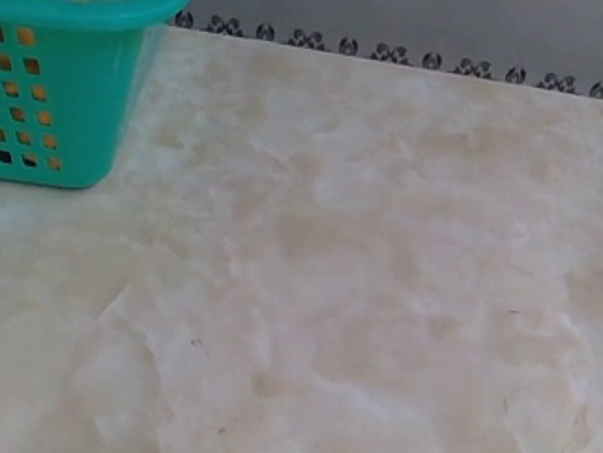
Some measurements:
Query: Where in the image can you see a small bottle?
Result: I can't tell, because I don't see any small bottle.
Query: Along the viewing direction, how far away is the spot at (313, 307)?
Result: 296 mm.
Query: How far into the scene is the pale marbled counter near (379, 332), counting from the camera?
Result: 291 mm.
